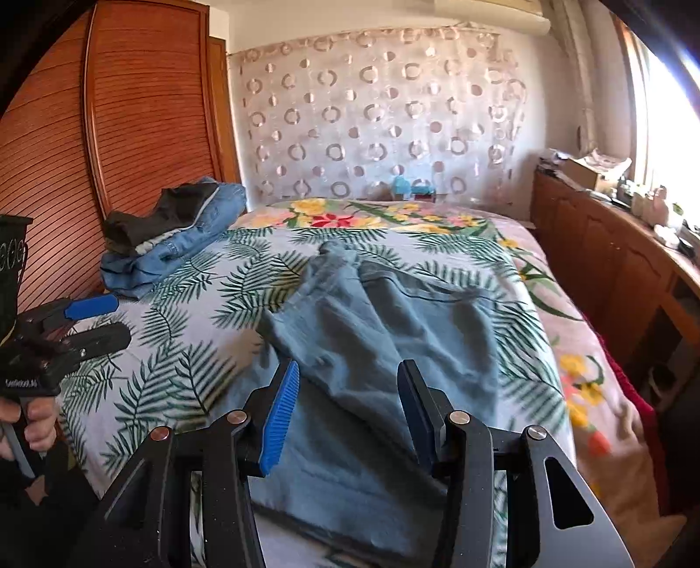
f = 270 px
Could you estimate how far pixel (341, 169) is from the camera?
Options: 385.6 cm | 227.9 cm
227.9 cm
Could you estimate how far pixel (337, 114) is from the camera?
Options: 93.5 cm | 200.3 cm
200.3 cm
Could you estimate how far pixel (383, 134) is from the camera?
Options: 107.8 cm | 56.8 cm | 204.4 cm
204.4 cm
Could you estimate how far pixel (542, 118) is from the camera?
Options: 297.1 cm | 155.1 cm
155.1 cm
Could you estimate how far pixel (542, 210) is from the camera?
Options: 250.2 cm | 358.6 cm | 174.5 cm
174.5 cm
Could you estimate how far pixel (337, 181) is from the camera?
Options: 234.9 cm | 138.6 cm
234.9 cm
